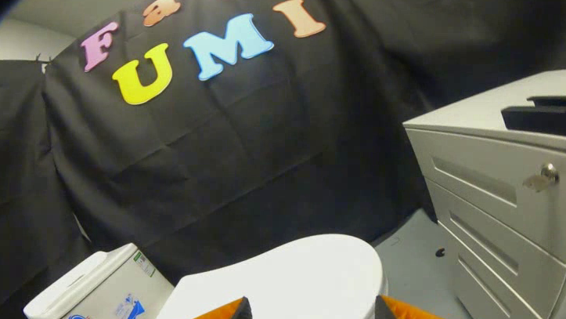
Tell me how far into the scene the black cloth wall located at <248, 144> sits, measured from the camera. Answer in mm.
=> about 1061 millimeters
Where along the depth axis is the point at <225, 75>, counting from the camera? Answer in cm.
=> about 105.7 centimeters
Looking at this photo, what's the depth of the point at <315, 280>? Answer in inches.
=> about 13.1 inches
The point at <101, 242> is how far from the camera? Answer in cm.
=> about 93.4 centimeters
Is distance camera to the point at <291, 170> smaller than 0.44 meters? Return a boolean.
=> false
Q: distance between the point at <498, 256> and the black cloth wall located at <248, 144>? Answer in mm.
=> about 958 millimeters
